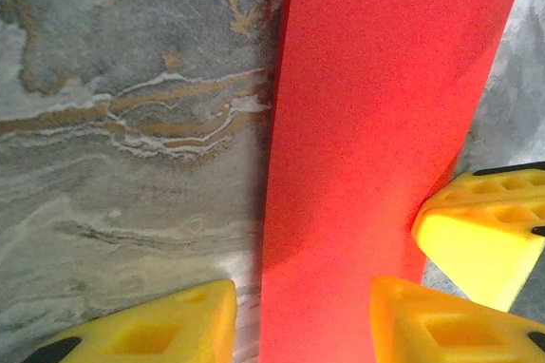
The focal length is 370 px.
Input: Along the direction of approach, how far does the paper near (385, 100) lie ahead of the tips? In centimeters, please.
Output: ~3.0 centimeters
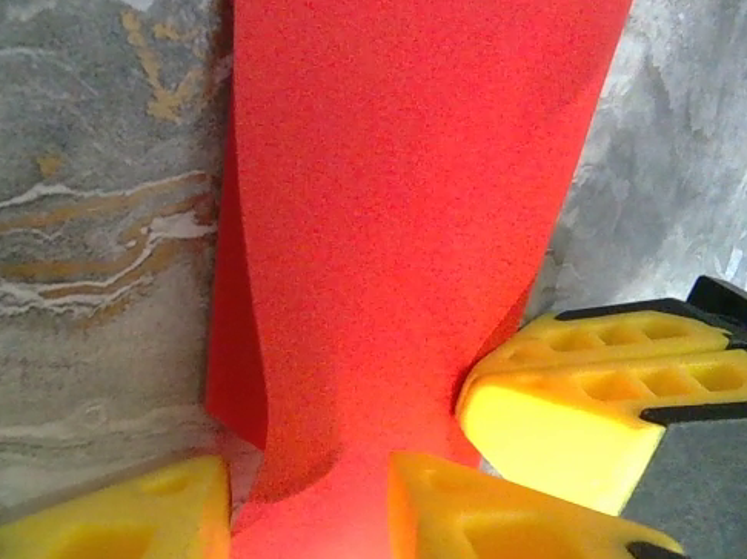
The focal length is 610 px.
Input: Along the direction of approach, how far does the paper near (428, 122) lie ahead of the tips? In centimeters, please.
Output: ~3.0 centimeters
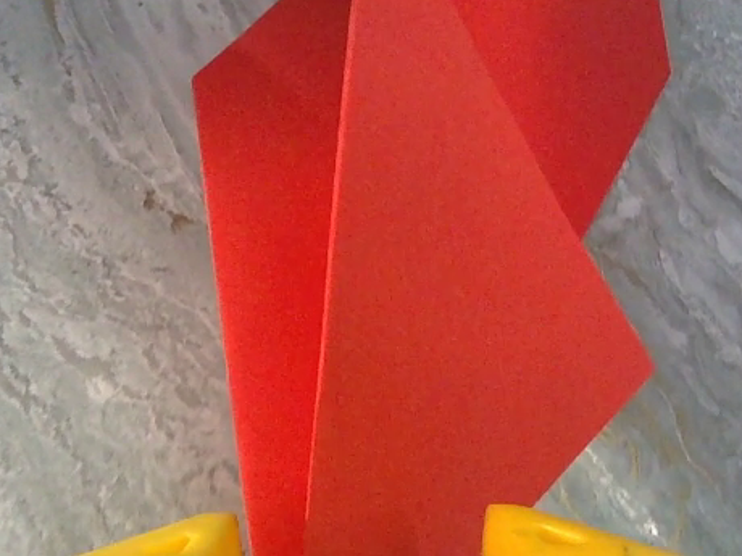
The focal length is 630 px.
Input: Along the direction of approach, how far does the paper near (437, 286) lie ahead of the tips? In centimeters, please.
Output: ~1.4 centimeters
